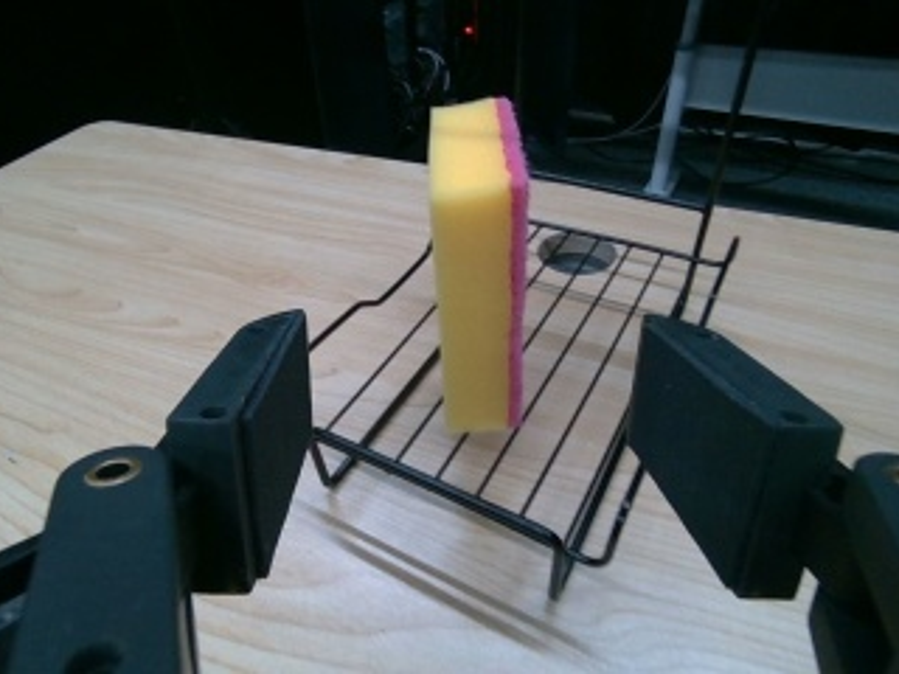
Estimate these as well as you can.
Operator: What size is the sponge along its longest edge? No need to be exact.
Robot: Measured end to end, the sponge is approximately 0.12 metres.
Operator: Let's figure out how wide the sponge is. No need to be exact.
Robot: The real-world width of the sponge is close to 0.03 metres.
